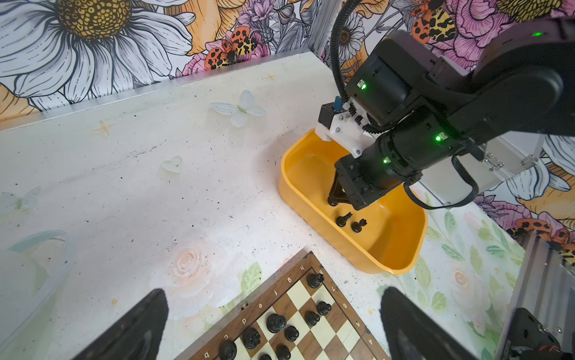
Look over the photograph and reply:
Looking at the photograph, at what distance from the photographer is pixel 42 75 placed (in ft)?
1.096

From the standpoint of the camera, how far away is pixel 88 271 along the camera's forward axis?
0.266 m

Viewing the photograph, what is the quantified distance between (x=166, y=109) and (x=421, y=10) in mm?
601

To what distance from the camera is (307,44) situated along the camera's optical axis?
2.380 ft

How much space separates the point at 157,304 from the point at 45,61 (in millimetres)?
465

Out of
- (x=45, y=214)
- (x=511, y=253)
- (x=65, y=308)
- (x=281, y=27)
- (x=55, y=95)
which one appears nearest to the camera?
(x=65, y=308)

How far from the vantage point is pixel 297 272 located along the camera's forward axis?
1.064ft

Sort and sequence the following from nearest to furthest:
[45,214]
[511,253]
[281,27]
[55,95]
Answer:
[45,214]
[55,95]
[511,253]
[281,27]

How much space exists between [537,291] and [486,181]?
233mm

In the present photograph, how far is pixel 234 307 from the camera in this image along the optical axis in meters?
0.293

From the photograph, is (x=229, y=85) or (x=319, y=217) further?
(x=229, y=85)

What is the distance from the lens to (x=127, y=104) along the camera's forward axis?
0.403 m

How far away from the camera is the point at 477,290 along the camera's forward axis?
417mm

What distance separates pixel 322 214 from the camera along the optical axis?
325 mm

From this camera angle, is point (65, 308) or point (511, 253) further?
point (511, 253)

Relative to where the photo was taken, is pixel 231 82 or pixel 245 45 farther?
pixel 245 45

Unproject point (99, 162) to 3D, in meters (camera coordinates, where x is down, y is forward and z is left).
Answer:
(-0.026, 0.336, 0.301)

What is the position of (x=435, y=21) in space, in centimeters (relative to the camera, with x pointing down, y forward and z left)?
(-33.1, 50.8, -33.1)

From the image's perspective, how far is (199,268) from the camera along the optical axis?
0.997 feet

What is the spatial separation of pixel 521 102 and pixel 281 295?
0.296m

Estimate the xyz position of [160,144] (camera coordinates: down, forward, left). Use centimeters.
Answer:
(-6.0, 38.2, 22.8)

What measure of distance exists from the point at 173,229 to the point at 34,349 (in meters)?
0.171

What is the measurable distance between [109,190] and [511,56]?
0.461 m
